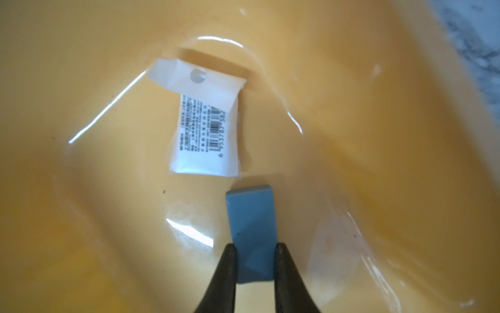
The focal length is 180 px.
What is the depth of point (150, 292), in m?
0.107
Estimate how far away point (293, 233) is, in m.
0.102
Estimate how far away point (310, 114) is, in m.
0.094
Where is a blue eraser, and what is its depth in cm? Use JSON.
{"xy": [249, 202], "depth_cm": 9.1}
